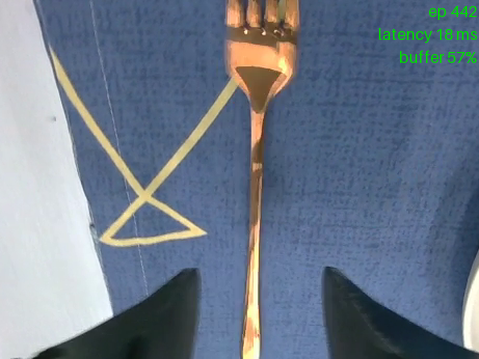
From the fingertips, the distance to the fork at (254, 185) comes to 43 millimeters.
